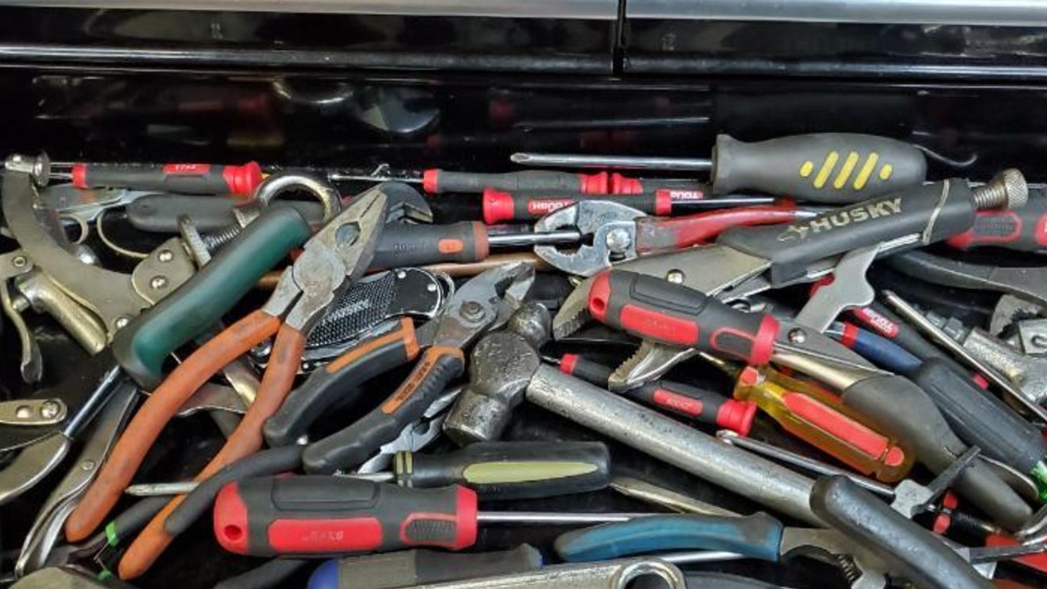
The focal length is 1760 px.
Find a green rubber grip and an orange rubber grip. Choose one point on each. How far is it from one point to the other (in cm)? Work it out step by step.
Green rubber grip: pixel (208, 293), depth: about 79.4 cm
Orange rubber grip: pixel (225, 454), depth: about 78.0 cm
Offset in the image plane: about 7.4 cm
Depth offset = 79.4 - 78.0 = 1.4 cm
Total distance = sqrt(offset in the image plane^2 + depth offset^2) = sqrt(7.4^2 + 1.4^2) = 7.5 cm
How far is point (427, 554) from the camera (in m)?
0.746
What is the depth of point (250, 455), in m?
0.774
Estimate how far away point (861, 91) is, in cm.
82.3
